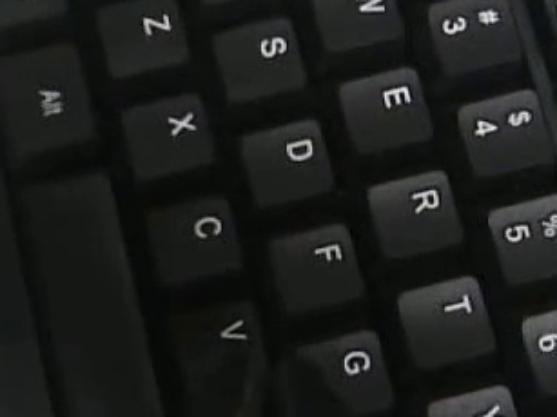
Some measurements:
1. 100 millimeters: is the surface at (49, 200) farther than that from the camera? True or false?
true
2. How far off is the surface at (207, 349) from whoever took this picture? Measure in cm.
roughly 14.9 centimeters
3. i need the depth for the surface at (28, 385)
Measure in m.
roughly 0.150 meters
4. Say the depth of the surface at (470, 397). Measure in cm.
roughly 14.8 centimeters
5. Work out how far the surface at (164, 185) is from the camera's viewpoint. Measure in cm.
roughly 15.4 centimeters
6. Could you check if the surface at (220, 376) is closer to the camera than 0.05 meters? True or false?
false
